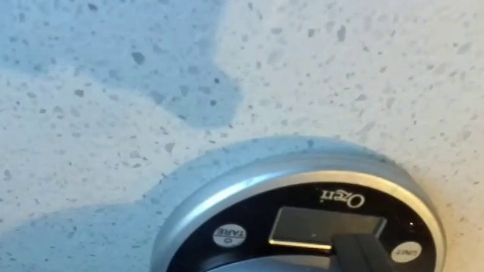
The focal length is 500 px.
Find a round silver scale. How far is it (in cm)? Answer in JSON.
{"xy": [310, 166], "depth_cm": 21.2}
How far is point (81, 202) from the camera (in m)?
0.231
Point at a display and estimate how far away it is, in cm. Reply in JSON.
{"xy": [320, 226], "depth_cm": 23.0}
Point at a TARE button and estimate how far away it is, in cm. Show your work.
Position in the image: (229, 234)
Edges: (212, 235), (246, 235)
Size in the image = 246 − 212 = 34 px
Actual size ≈ 1.5 cm
Distance = focal length × actual size ÷ size in the image = 500 × 1.5 ÷ 34 = 22.1 cm
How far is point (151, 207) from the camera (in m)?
0.238
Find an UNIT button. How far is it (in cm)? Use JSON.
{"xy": [406, 252], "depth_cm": 24.9}
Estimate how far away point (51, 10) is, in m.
0.170
